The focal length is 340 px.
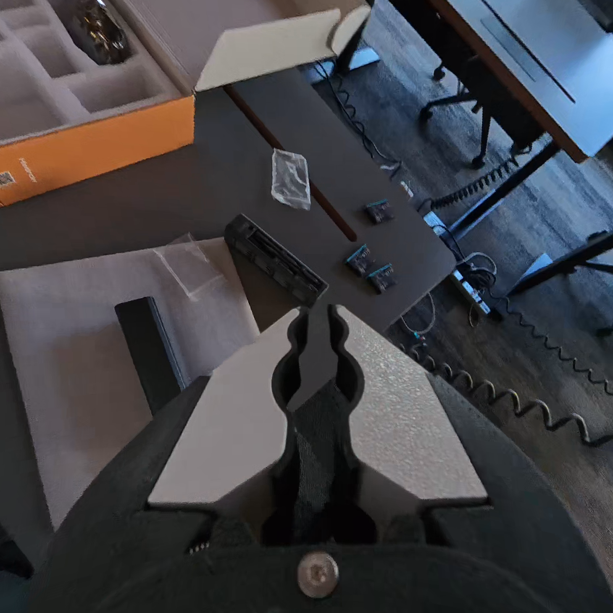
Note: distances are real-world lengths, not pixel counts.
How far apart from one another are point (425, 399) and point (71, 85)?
601 millimetres

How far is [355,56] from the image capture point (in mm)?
1894

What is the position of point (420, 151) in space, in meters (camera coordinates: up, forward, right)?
(0.792, 1.831, 0.609)

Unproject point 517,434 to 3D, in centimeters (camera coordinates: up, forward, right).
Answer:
(-55.6, 134.8, 90.9)

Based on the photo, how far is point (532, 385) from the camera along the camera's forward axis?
1.465 metres

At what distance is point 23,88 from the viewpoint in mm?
511

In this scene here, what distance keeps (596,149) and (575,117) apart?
12.3cm

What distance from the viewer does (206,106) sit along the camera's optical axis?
62.6cm

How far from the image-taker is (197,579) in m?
0.047

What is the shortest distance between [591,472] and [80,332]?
195.5cm

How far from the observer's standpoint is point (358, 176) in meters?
0.668

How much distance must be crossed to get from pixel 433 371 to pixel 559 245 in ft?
3.980

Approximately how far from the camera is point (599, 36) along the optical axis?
4.383ft

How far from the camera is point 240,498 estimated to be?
0.206 ft

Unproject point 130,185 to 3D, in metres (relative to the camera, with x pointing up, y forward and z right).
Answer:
(0.171, 0.529, -0.251)

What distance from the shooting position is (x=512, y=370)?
146.4 centimetres

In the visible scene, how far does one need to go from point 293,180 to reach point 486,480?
0.603m

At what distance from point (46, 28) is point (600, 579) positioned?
0.717 meters
